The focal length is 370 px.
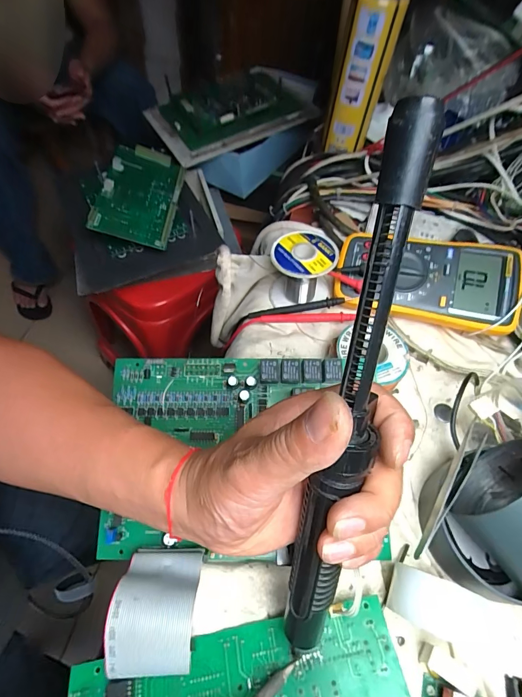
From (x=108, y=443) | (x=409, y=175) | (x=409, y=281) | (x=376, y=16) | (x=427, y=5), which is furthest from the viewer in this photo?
(x=427, y=5)

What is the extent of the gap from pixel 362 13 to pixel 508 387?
464 mm

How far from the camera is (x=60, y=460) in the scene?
23.3 cm

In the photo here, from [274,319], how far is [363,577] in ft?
0.788

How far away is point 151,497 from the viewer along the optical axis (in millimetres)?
209

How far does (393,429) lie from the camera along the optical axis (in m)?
0.177

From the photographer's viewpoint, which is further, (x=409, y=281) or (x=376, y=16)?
(x=376, y=16)

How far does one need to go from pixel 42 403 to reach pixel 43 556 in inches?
11.54

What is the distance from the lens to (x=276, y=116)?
721 millimetres

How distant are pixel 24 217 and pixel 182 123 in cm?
61.4

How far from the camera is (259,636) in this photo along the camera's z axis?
25.4 cm

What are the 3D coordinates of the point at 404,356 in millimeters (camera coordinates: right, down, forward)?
(135, 8, 349)

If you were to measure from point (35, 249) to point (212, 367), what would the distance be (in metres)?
1.033

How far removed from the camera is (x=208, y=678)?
0.796 ft

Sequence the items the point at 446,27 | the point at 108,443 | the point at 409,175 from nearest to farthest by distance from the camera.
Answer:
1. the point at 409,175
2. the point at 108,443
3. the point at 446,27

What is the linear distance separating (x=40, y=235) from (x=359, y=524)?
3.979ft

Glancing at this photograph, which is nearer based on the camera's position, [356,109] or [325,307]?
[325,307]

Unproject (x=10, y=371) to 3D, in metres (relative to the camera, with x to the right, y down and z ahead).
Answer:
(-0.174, 0.016, 0.256)

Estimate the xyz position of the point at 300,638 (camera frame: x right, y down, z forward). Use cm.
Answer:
(2.4, 18.0, 22.7)

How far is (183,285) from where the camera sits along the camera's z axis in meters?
0.672

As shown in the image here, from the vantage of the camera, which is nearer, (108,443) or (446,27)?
(108,443)

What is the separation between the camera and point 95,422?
0.237 m

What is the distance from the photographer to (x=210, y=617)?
26.4 cm
